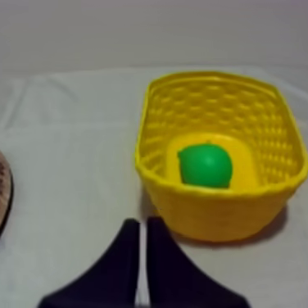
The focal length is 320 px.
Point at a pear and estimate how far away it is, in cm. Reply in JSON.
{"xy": [205, 165], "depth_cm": 36.3}
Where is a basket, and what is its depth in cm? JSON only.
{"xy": [224, 209], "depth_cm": 28.7}
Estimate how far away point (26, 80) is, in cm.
63.2
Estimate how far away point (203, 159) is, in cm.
36.7
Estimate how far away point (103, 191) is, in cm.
40.6
